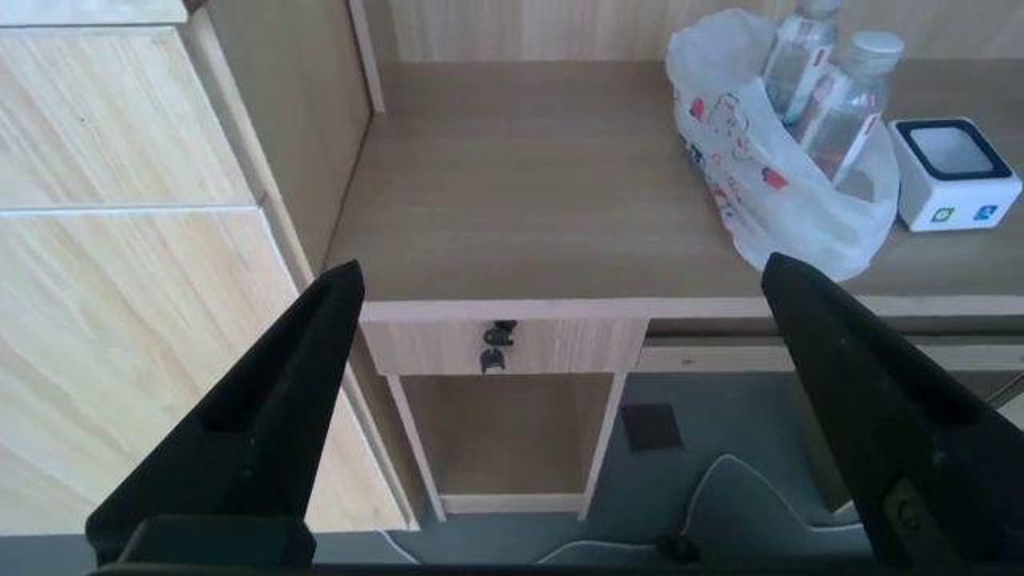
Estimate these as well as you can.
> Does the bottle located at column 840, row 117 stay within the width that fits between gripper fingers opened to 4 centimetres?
no
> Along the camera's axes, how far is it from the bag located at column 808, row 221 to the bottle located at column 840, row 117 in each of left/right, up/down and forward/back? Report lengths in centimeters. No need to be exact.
right 2 centimetres, up 8 centimetres, back 1 centimetre
